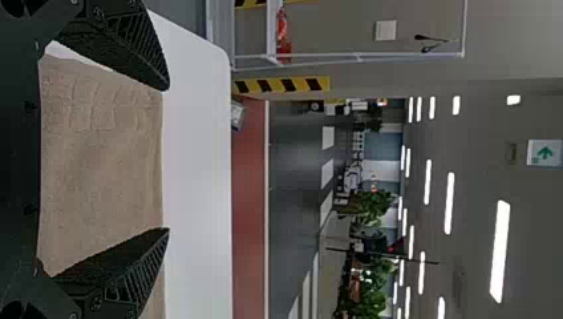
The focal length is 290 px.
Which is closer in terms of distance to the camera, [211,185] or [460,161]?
[211,185]

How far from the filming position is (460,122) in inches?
212.74

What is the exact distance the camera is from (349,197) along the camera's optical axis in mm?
9069

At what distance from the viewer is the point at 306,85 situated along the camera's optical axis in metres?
2.075

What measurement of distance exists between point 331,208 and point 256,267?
215.50 inches

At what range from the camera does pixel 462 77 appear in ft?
5.775

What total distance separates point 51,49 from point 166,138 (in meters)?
0.185

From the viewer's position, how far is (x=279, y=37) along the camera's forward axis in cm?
185.8

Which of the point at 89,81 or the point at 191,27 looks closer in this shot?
the point at 89,81

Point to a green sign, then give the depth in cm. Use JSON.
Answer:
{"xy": [545, 153], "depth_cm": 242.9}

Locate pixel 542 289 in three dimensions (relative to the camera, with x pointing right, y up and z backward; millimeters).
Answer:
(2478, -1243, -2713)

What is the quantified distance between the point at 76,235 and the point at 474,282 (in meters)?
5.444

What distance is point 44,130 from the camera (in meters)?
0.274

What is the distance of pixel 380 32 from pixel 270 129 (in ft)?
5.492

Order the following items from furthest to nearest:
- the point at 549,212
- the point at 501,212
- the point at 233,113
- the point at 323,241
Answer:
the point at 323,241 > the point at 501,212 > the point at 549,212 > the point at 233,113

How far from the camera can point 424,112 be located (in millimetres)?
8447

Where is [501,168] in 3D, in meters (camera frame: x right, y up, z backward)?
(2.795, -0.125, -3.622)

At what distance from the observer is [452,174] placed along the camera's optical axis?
569.4 cm
